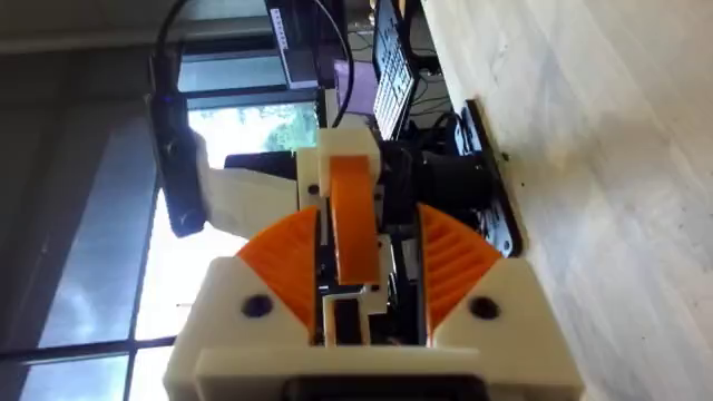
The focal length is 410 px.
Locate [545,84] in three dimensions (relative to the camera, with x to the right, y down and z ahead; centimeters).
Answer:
(14.5, -8.8, 32.2)

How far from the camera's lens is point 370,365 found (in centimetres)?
8.9

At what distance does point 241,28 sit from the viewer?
10.485 feet

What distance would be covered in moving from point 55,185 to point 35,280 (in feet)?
2.04

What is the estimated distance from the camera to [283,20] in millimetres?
2064

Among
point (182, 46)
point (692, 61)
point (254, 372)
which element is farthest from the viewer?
point (182, 46)

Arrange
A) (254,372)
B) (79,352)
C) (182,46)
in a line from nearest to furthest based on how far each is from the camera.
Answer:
(254,372) → (79,352) → (182,46)

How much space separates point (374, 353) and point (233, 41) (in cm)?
356.6

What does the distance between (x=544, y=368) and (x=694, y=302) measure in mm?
158

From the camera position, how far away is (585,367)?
0.30 m

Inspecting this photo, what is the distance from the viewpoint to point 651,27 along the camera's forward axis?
211 millimetres

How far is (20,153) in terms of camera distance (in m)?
2.68

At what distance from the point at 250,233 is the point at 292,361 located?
237mm

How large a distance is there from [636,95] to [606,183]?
0.188 ft

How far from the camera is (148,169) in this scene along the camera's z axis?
2.70 meters

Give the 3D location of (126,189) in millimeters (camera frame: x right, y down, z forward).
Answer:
(-1511, -31, 2619)

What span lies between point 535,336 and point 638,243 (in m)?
0.17

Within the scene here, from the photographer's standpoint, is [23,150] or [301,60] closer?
[301,60]

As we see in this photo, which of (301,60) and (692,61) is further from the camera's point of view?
(301,60)

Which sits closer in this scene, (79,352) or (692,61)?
(692,61)

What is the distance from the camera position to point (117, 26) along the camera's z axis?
3.00 metres

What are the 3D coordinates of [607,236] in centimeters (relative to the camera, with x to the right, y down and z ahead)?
(15.7, 2.7, 26.0)

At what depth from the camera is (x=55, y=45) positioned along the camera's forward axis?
9.806 feet
